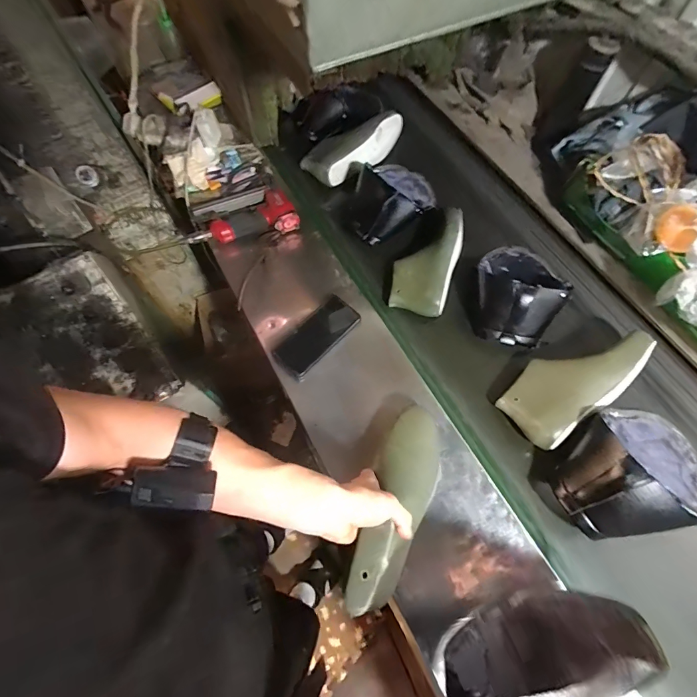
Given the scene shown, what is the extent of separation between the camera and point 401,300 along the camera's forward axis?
0.77 meters

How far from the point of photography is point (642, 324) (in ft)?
2.78

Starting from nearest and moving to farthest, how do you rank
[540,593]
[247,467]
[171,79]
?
[247,467] → [540,593] → [171,79]

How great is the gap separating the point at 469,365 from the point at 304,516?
467 millimetres

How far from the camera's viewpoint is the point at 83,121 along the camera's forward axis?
1010 millimetres

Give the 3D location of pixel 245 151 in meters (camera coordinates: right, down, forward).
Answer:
(-0.299, -0.571, 1.108)

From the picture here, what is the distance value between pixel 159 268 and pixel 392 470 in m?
1.06

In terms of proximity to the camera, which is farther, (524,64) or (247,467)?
(524,64)

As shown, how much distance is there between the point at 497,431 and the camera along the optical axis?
2.277 ft

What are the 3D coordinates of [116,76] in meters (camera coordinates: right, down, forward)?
(-1.057, -1.238, 1.736)

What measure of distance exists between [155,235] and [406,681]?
1.53m

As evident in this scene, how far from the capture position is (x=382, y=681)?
3.739 ft

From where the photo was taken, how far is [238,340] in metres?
1.52

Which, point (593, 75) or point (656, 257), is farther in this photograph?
point (593, 75)

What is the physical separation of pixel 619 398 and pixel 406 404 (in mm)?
398

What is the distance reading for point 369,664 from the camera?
45.99 inches

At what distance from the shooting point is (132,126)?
1.24m

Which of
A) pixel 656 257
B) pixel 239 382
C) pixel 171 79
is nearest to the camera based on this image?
pixel 656 257

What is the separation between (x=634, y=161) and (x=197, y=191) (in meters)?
0.98

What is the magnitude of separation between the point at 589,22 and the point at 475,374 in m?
0.75

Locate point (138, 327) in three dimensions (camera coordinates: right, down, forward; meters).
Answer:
(-0.471, -0.047, 0.854)

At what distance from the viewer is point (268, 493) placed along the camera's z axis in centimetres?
38.9

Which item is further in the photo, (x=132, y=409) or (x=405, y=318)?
(x=405, y=318)
